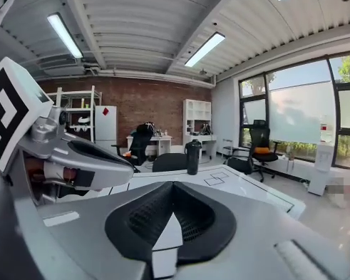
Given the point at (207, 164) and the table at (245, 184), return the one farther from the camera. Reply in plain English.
Comparing the point at (207, 164) with the table at (245, 184), the object at greater depth is the point at (207, 164).

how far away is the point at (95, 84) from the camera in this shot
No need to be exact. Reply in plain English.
As far as I can tell, the point at (95, 84) is 8ft from the camera.

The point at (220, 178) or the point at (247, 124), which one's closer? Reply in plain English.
Comparing the point at (247, 124) and the point at (220, 178), the smaller distance from the camera belongs to the point at (220, 178).

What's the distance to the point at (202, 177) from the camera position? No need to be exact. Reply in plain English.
Measured from the camera, the point at (202, 177) is 2ft away.

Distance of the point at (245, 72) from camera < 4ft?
no

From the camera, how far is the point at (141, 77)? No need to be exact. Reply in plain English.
In camera coordinates, the point at (141, 77) has a depth of 9ft.

